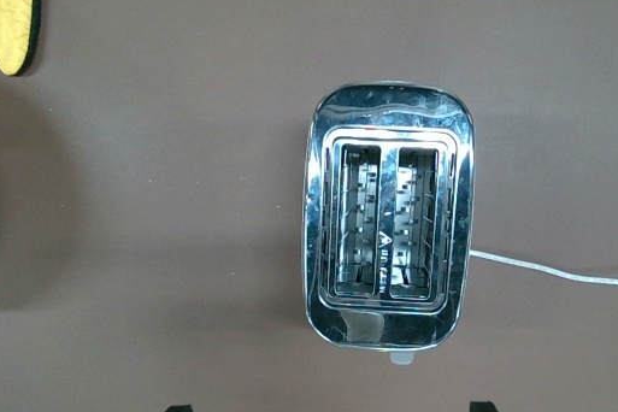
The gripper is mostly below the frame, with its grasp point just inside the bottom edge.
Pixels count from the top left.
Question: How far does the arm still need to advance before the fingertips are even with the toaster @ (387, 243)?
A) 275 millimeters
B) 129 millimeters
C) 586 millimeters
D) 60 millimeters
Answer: A

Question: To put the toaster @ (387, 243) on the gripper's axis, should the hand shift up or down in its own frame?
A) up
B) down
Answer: A

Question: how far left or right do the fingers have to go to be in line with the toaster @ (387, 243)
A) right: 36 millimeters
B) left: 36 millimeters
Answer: A

